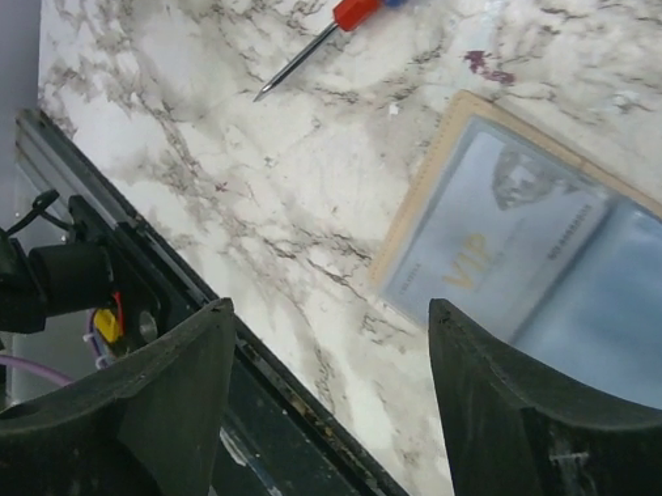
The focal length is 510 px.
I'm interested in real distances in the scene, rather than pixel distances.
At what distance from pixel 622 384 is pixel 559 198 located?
6.9cm

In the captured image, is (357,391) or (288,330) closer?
(357,391)

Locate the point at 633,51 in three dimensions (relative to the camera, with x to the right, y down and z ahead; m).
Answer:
(0.102, -0.066, 0.167)

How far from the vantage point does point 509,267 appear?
0.20m

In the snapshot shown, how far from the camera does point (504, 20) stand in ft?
0.65

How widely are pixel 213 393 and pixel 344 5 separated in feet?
0.59

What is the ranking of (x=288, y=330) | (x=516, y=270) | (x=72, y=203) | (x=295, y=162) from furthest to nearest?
(x=72, y=203) → (x=288, y=330) → (x=295, y=162) → (x=516, y=270)

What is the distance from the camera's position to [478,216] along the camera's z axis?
0.20 metres

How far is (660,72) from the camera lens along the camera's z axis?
162 millimetres

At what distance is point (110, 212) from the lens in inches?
19.10

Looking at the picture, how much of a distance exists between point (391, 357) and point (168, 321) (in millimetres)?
236

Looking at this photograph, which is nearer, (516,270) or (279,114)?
(516,270)

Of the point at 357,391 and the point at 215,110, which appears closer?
the point at 357,391

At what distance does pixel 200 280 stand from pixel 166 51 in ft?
0.56

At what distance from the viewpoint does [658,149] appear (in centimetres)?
16.6

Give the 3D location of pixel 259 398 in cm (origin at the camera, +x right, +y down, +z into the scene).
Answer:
(-4.9, 10.4, 35.6)

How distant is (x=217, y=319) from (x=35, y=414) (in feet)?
0.19

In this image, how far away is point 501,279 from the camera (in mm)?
202

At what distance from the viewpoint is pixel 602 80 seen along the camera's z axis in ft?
0.57

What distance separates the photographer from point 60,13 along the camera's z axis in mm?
508

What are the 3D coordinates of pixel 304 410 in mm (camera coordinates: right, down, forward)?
(-17, 102, 324)

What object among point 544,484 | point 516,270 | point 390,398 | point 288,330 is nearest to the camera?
point 544,484

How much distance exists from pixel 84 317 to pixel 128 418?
0.54 metres
